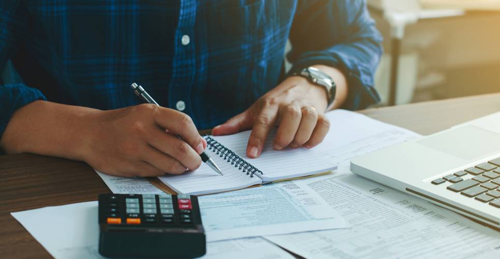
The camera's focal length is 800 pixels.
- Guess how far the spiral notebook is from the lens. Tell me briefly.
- I'd say 77.8 centimetres.
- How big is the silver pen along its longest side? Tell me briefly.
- I make the silver pen about 13.1 centimetres.
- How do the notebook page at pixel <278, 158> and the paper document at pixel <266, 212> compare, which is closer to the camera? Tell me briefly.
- The closer one is the paper document.
